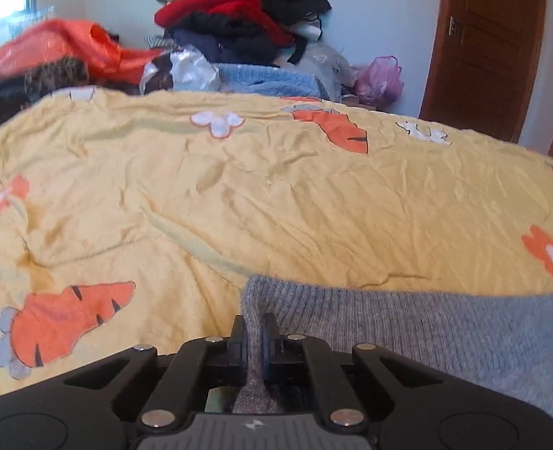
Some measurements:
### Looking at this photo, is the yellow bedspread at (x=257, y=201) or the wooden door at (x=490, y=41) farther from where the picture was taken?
the wooden door

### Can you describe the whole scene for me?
A bed with a yellow cover printed with orange and white shapes fills most of the view, and a grey piece of cloth lies on it near a black gripper. Behind the bed are piles of clothes and bags against a pale wall, with a brown door off to the right.

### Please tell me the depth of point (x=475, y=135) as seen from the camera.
approx. 529 mm

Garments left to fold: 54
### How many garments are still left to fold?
There are 54 garments left to fold.

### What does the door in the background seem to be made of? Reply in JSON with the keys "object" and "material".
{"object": "door", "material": "wood"}

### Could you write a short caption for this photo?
A black gripper reaches over a bed where a piece of grey fabric lies on a patterned cover.

